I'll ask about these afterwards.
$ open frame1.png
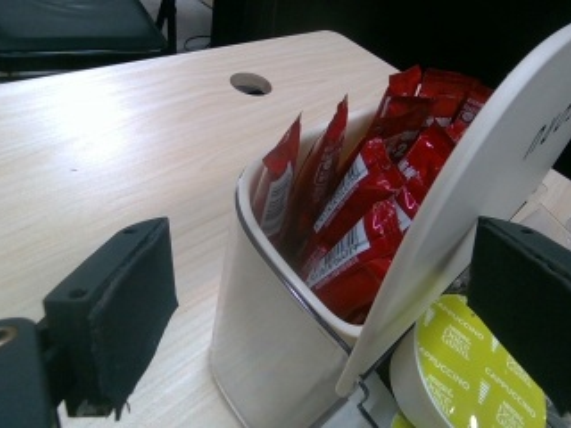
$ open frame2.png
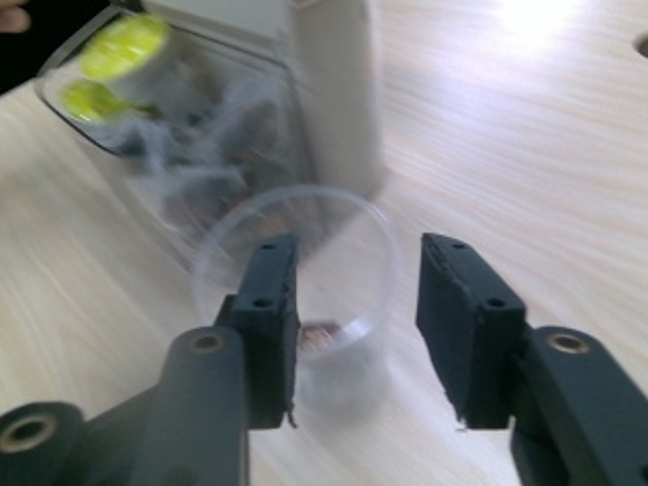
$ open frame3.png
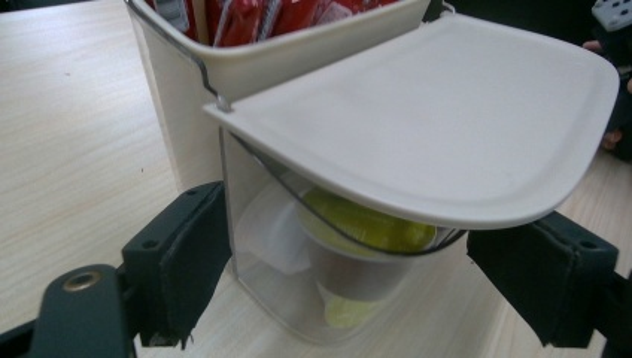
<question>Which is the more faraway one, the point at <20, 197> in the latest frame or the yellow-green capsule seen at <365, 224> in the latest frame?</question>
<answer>the point at <20, 197> in the latest frame</answer>
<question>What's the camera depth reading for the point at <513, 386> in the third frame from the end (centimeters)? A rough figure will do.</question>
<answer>13 centimeters</answer>
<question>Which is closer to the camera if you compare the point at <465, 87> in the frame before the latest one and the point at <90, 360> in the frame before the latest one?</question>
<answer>the point at <90, 360> in the frame before the latest one</answer>
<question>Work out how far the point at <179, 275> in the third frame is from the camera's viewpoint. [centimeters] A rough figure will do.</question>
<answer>7 centimeters</answer>
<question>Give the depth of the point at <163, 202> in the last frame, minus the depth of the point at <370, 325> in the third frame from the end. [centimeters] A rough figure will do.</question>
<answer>13 centimeters</answer>
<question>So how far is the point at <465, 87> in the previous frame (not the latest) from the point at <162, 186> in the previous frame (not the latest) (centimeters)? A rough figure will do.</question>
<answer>25 centimeters</answer>
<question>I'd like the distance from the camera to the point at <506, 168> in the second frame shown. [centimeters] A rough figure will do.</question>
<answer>29 centimeters</answer>
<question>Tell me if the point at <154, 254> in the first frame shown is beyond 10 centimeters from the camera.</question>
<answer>no</answer>
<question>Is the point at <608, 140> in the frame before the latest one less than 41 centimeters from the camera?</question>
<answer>yes</answer>
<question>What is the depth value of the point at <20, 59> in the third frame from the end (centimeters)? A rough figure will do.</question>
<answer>80 centimeters</answer>
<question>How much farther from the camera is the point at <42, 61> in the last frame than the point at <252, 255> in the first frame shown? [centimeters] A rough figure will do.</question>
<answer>16 centimeters</answer>
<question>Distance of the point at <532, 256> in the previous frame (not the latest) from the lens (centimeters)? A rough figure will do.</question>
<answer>24 centimeters</answer>
